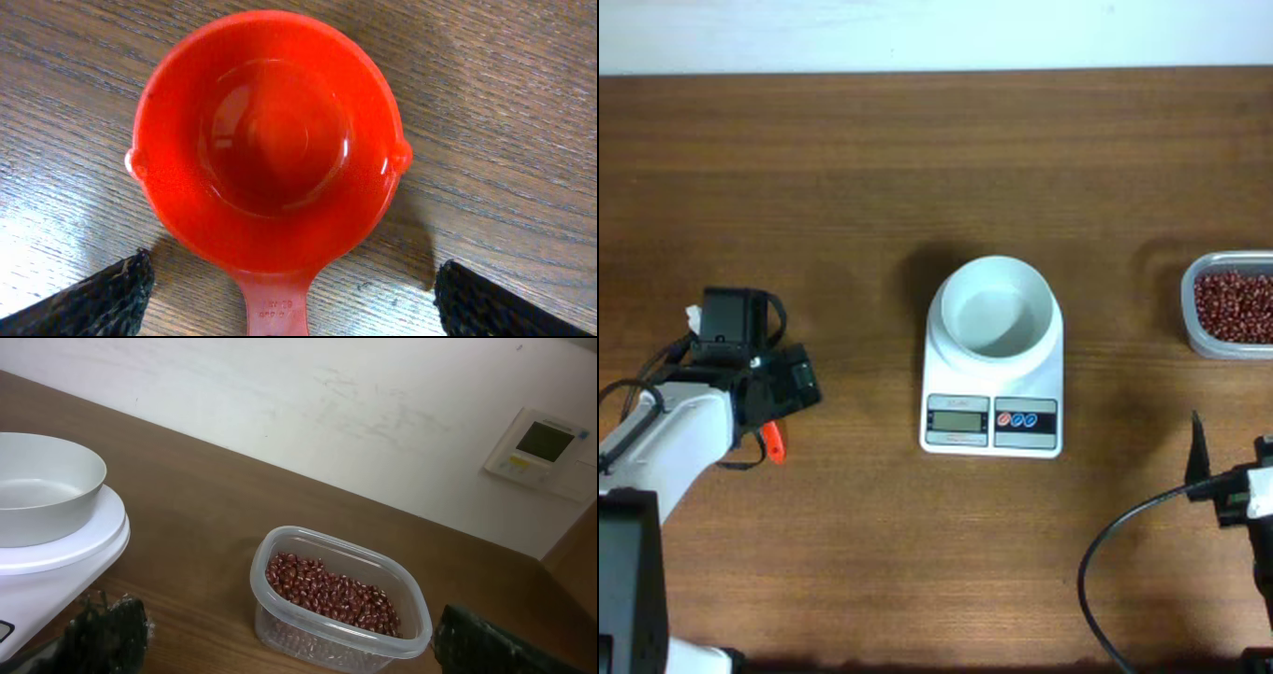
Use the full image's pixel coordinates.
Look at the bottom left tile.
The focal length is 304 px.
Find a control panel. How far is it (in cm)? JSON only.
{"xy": [540, 449], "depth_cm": 54.8}
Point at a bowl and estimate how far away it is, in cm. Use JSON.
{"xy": [38, 486], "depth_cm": 28.9}
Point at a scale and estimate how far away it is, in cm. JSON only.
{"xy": [69, 548], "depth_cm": 24.6}
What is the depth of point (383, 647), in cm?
22.6
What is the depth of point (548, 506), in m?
0.606
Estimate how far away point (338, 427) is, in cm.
57.9
